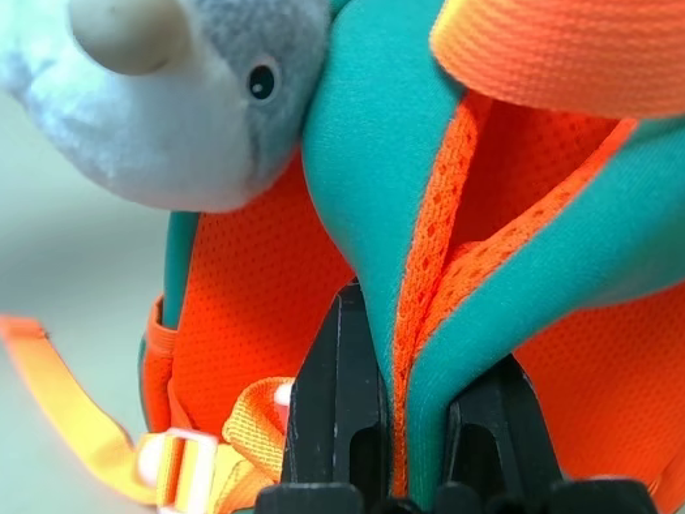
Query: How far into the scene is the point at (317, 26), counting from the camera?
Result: Roughly 11.2 centimetres.
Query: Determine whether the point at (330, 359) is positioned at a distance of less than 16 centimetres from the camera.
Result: Yes.
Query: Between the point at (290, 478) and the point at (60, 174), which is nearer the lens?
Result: The point at (290, 478).
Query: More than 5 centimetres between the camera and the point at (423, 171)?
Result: Yes.
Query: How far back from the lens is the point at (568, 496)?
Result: Roughly 6.4 centimetres.
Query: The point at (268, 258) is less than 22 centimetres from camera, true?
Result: Yes.
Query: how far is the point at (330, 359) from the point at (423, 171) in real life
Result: Roughly 3.9 centimetres.
